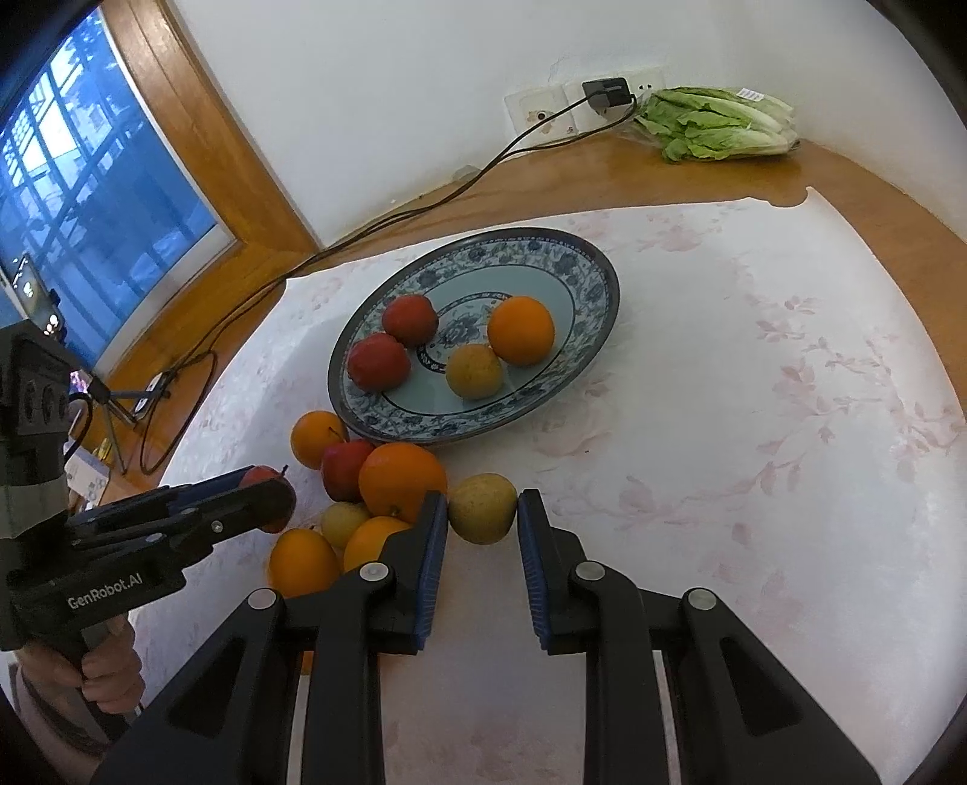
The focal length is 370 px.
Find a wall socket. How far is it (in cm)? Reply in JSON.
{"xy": [587, 119], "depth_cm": 40.5}
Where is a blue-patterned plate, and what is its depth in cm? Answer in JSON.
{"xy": [593, 266], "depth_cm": 19.1}
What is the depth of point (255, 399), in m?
0.27
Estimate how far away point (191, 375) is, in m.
0.42
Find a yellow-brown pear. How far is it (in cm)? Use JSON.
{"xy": [483, 508], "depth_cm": 11.5}
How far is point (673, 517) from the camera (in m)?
0.12
